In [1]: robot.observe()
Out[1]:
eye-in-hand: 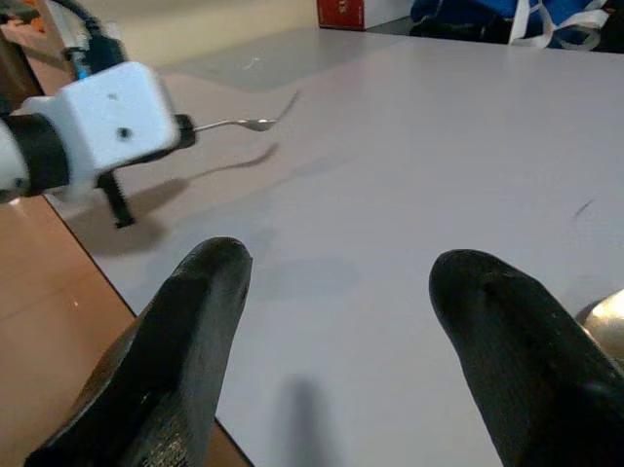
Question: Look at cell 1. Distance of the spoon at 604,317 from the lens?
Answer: About 18.1cm.

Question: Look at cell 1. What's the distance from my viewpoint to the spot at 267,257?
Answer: Approximately 26.4cm.

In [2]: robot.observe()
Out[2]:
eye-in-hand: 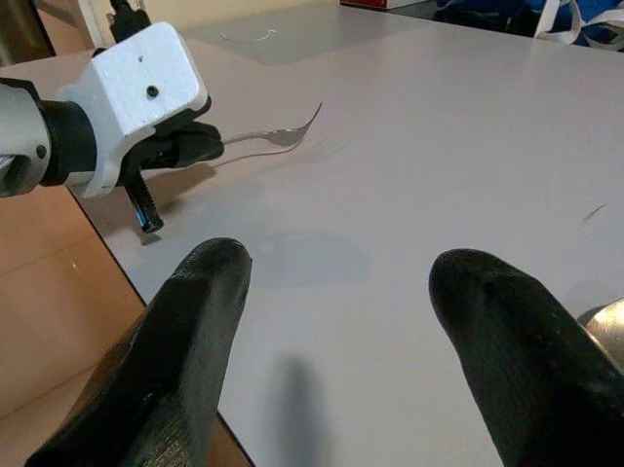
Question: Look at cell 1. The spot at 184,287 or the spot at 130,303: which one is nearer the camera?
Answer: The spot at 184,287, it seems.

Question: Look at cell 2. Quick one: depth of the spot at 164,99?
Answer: Roughly 18.7cm.

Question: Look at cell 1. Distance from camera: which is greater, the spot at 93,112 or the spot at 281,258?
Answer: I'd go with the spot at 281,258.

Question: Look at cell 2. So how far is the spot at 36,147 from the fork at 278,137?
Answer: Just about 21.3cm.

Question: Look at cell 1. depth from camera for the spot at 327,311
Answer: 22.1cm or so.

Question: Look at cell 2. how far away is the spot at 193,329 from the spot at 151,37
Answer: Around 16.8cm.

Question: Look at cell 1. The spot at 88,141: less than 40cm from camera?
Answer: yes

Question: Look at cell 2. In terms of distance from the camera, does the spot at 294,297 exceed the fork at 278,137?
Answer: no

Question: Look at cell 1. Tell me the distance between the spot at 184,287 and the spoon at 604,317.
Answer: approx 19.5cm

